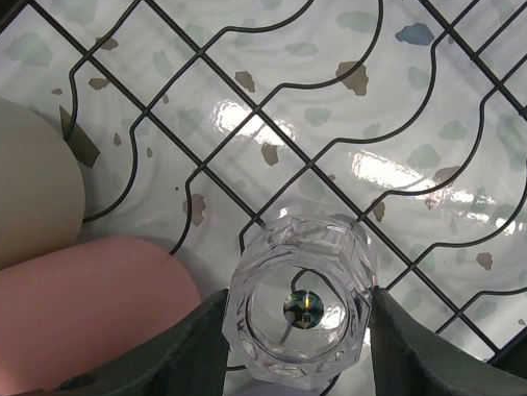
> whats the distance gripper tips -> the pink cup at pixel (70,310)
~73 mm
